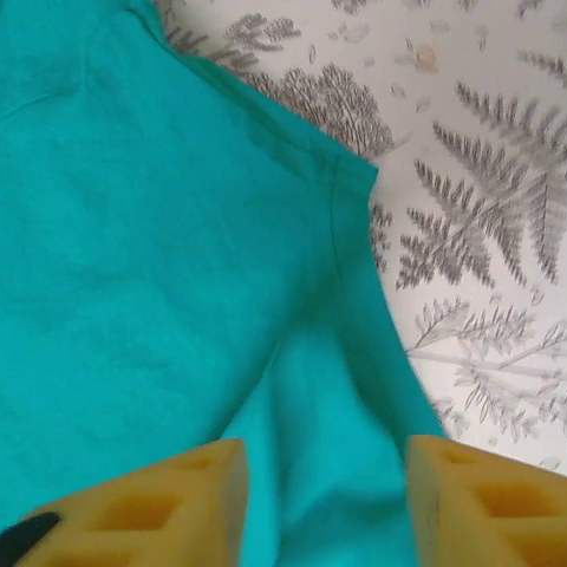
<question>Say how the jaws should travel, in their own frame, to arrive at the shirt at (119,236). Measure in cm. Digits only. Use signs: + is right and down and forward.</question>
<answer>[-9.0, -0.5, 12.4]</answer>
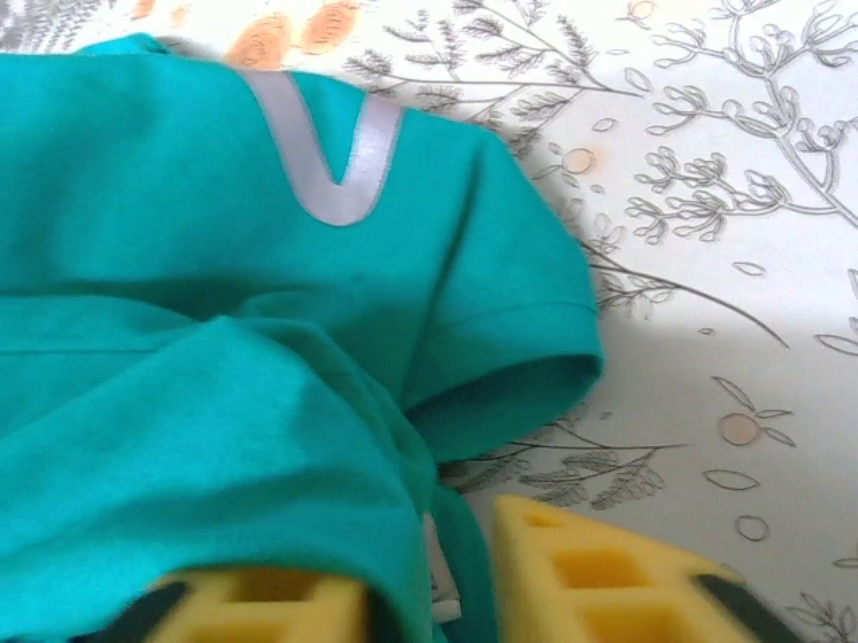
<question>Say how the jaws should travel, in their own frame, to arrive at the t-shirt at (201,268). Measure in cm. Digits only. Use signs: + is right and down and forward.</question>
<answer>[-6.0, -2.8, 5.7]</answer>
